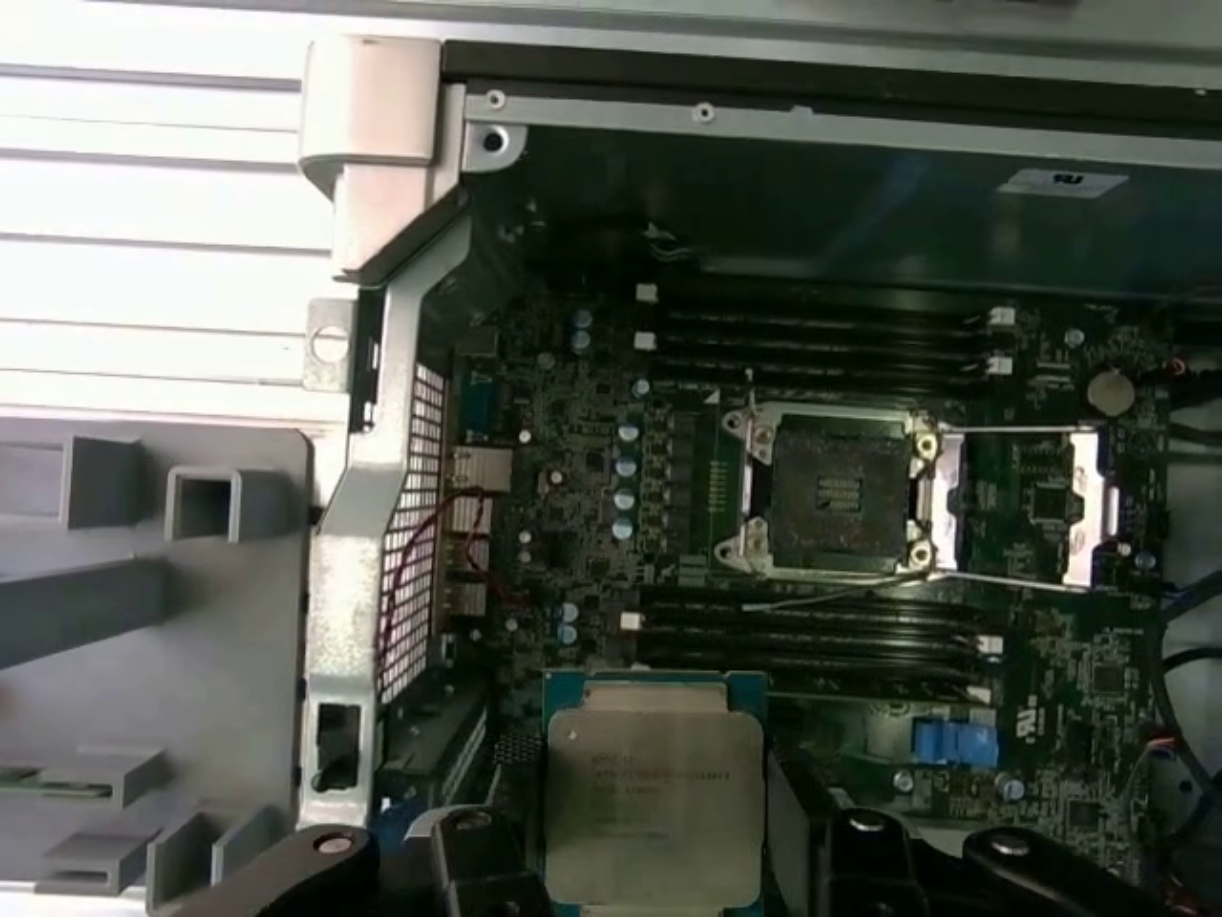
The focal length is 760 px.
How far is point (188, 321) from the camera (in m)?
0.350
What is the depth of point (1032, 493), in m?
0.325
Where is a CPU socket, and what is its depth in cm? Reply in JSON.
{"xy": [846, 486], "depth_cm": 32.4}
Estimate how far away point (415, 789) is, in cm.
21.6
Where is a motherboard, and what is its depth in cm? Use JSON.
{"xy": [884, 501], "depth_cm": 32.3}
